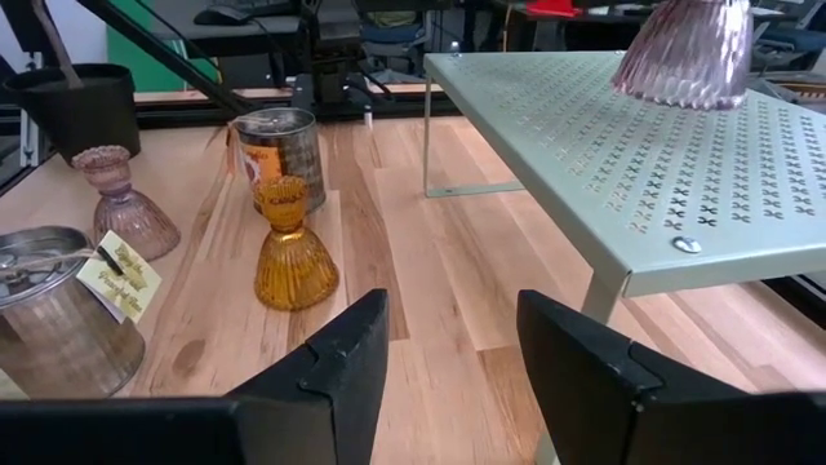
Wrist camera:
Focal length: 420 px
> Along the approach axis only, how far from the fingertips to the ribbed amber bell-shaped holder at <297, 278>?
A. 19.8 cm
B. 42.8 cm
A
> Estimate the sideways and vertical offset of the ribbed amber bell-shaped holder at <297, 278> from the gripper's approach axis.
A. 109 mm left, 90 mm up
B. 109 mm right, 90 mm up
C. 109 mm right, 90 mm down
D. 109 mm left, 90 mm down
D
